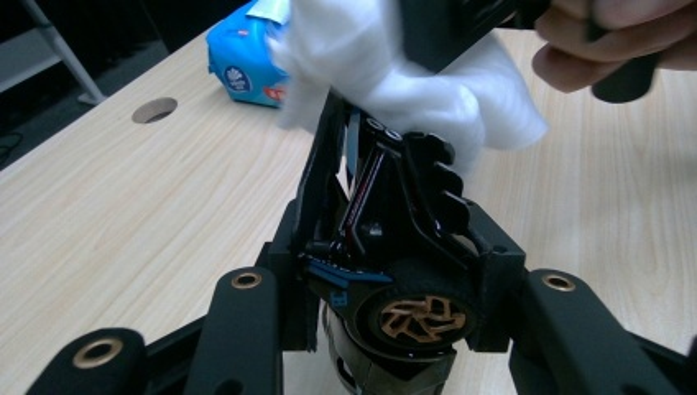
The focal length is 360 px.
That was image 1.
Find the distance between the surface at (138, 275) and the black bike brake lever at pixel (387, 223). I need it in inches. 9.0 inches
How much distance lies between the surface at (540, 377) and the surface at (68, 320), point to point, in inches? 10.7 inches
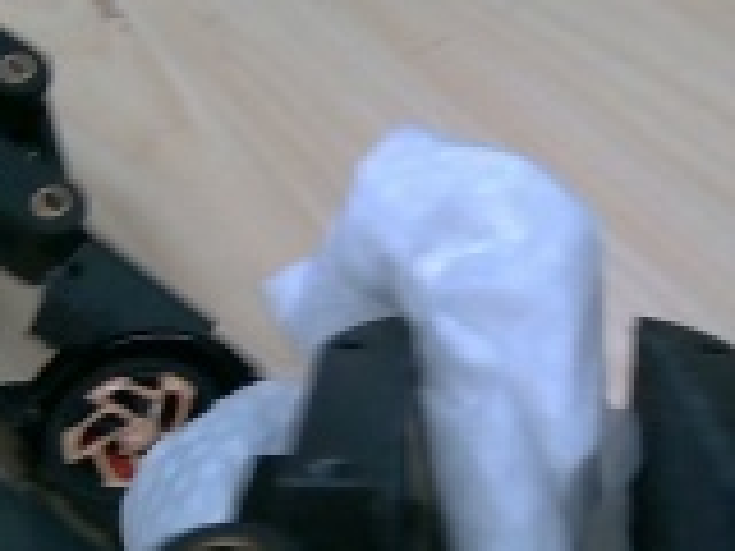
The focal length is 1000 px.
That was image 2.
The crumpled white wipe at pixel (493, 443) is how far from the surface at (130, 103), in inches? 8.6 inches
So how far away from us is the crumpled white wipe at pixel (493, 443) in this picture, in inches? 3.2 inches
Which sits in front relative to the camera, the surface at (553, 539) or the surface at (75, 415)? the surface at (553, 539)
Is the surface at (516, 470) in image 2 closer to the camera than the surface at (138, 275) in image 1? yes
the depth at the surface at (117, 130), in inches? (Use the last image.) 10.6 inches
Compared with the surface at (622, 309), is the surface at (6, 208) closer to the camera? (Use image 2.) yes
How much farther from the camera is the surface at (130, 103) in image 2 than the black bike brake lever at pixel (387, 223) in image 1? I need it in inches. 7.7 inches
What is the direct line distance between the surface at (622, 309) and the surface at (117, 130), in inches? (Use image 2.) 5.5 inches
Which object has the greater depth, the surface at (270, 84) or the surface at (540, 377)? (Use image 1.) the surface at (270, 84)
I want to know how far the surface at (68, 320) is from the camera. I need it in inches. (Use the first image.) 8.9 inches
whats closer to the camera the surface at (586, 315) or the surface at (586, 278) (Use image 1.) the surface at (586, 315)
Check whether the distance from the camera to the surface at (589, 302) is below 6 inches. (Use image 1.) yes
